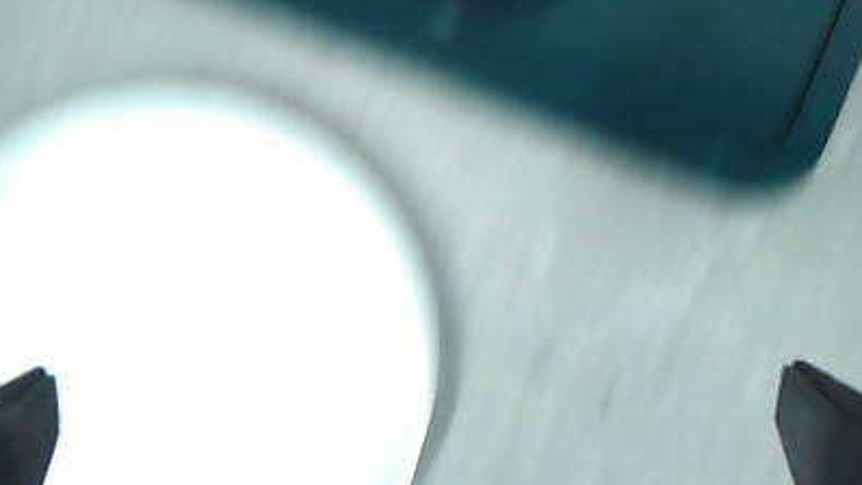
> If the gripper were moved 11 cm forward, would its fingertips stop short of the whole dark tray seen at (x=696, y=29)?
Yes
> In the camera view, which horizontal direction from the whole dark tray seen at (x=696, y=29) is the gripper in?
Left
